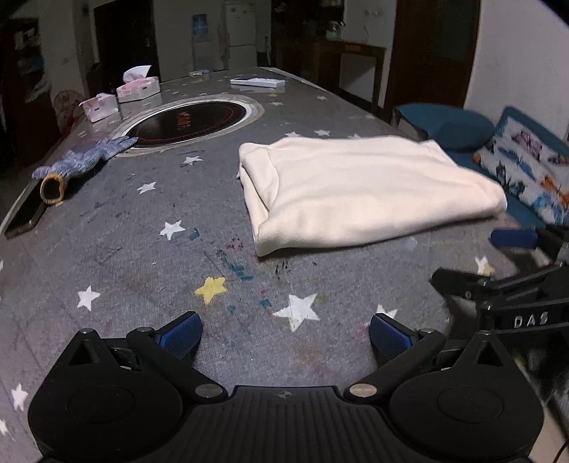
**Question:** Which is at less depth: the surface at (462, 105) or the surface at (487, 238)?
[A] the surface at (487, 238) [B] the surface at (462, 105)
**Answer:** A

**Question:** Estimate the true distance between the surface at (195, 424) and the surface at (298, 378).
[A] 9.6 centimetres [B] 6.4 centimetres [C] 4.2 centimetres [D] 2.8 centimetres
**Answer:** A

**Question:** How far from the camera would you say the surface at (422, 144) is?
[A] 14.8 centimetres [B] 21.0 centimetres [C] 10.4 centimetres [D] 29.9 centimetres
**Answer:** D

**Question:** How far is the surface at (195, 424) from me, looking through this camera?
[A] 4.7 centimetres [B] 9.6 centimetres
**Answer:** A

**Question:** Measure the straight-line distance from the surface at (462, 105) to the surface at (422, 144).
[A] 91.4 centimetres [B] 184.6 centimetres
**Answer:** B

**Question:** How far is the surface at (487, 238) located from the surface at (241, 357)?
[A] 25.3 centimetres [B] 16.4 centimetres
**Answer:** A

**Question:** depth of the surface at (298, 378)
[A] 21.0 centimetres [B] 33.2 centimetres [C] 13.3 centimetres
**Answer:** C

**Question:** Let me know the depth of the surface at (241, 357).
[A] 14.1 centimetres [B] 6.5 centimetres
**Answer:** A

